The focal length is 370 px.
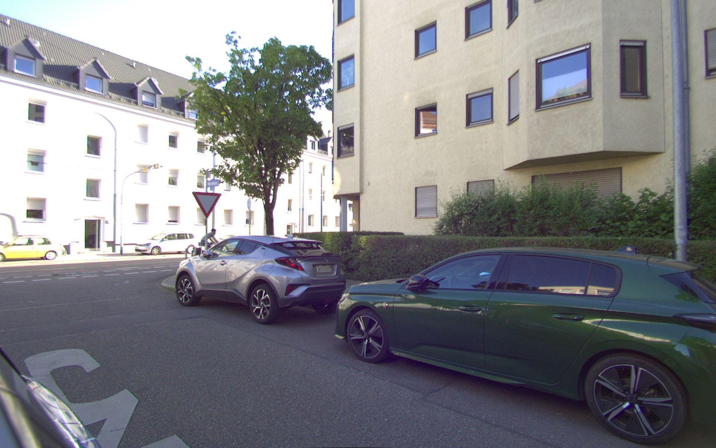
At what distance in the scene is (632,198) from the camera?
7217mm

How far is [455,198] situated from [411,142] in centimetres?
263

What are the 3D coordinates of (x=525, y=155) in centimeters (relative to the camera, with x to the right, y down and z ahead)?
(446, -169, 960)

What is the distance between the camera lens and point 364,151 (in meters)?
14.6

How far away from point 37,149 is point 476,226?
27.9 meters

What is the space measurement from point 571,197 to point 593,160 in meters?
1.89

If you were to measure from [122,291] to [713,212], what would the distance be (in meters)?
12.9

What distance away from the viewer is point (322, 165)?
4628 cm

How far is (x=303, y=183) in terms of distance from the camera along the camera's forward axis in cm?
4356

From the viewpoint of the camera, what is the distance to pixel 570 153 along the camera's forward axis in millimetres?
8784

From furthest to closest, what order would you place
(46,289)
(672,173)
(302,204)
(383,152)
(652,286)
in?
(302,204), (383,152), (46,289), (672,173), (652,286)

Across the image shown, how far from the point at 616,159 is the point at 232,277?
362 inches

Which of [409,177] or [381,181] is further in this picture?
[381,181]

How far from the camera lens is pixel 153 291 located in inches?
394

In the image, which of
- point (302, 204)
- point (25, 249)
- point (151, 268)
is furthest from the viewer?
point (302, 204)

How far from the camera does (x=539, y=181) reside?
33.4 feet

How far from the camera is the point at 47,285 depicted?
10.9 metres

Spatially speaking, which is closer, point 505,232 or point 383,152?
point 505,232

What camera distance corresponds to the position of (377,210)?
1405 centimetres

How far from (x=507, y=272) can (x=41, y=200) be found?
99.0 ft

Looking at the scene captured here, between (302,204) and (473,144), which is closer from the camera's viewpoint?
(473,144)

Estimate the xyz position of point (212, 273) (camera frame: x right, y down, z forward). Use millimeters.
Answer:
(-2757, 962, 7326)

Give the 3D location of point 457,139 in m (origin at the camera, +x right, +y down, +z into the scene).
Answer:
(3.34, -2.60, 11.89)
